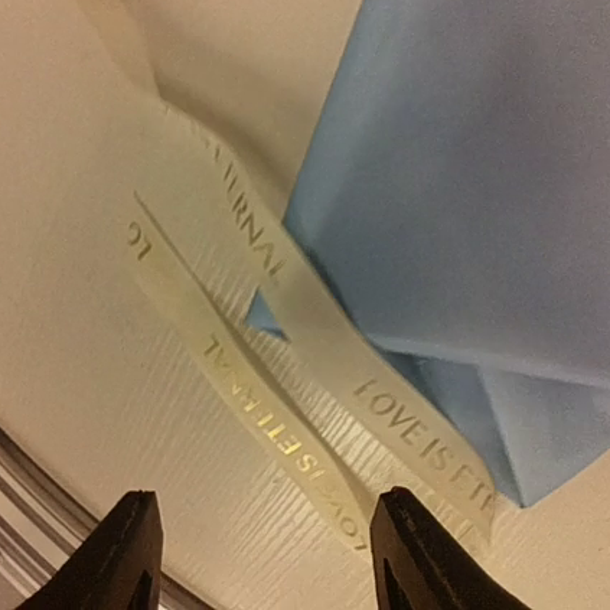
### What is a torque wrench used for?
A torque wrench is used to tighten a bolt or nut to a specific torque.

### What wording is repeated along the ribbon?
The ribbon is printed with the words "LOVE IS ETERNAL".

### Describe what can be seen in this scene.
A pale ribbon with shiny printed lettering lies looped across a light surface, next to a blue item that looks like folded cloth or paper. Two gripper fingers show at the bottom of the view, and a striped edge runs across the lower left corner.

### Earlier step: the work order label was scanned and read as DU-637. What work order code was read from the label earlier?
The work order code was DU-637.

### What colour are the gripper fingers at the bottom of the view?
Black

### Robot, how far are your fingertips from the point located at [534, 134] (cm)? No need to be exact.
13

